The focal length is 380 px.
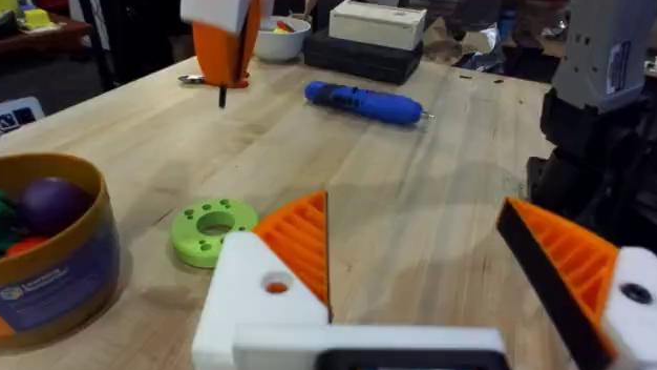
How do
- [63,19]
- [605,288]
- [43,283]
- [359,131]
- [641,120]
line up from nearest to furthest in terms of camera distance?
[605,288]
[43,283]
[641,120]
[359,131]
[63,19]

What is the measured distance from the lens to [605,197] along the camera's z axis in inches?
15.69

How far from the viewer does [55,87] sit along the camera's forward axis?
110.79 inches

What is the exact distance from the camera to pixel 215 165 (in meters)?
0.508

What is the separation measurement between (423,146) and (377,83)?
0.261 m

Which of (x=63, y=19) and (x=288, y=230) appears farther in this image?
(x=63, y=19)

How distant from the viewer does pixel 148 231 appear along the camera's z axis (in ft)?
1.307

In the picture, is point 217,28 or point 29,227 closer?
point 217,28

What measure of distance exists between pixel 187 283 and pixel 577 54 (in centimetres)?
41.8

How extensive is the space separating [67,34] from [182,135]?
1.169 m

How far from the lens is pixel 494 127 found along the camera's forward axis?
25.75 inches

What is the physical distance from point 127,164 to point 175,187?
0.297 ft

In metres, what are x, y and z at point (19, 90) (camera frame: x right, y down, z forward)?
(-2.209, -0.671, 2.719)

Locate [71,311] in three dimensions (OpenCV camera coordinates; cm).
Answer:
(-19.5, 9.6, 28.7)

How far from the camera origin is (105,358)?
0.285m

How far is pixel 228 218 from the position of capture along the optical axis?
1.320 ft

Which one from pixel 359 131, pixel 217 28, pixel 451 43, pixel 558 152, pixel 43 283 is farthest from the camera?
pixel 451 43

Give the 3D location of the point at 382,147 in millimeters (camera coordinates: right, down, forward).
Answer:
(81, -56, 572)

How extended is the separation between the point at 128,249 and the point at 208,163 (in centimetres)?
16.7

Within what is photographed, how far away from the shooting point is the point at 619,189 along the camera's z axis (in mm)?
384

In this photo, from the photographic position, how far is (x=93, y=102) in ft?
2.096

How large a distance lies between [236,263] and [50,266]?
0.195 metres

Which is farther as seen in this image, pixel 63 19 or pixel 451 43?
pixel 63 19
